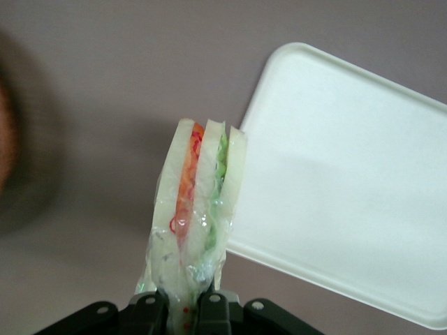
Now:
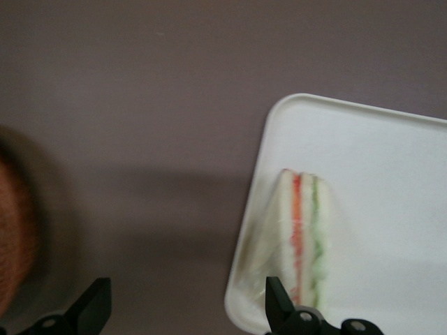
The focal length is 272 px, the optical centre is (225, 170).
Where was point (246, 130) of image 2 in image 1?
[245, 70]
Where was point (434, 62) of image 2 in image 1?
[418, 37]
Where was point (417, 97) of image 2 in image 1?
[397, 67]
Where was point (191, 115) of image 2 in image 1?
[194, 45]
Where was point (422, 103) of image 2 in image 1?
[400, 73]
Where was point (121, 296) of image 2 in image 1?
[102, 212]
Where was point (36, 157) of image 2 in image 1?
[15, 60]
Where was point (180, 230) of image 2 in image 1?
hidden
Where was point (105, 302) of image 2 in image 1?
on the gripper
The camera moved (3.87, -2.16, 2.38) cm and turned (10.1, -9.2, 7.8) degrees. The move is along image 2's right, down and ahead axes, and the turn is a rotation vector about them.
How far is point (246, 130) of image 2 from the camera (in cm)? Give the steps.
Match in image 1: (245, 70)
Lens distortion: small
Corrected for the turn = (245, 70) rotated by (-10.1, 9.2, -7.8) degrees = (277, 115)
Parallax in x = 277 - 246 = 31 px
Pixels from centre = 277 - 225 = 52 px
Depth = (focal length · move right - pixels from centre · move ahead) / parallax = (272 · 3.87 - 52 · 2.38) / 31 = (1052.64 - 123.76) / 31 = 928.88 / 31 = 30.0 cm
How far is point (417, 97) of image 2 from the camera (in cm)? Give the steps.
Match in image 1: (397, 67)
Lens distortion: small
Corrected for the turn = (397, 67) rotated by (-10.1, 9.2, -7.8) degrees = (438, 84)
Parallax in x = 438 - 417 = 21 px
Pixels from centre = 438 - 225 = 213 px
Depth = (focal length · move right - pixels from centre · move ahead) / parallax = (272 · 3.87 - 213 · 2.38) / 21 = (1052.64 - 506.94) / 21 = 545.7 / 21 = 26.0 cm
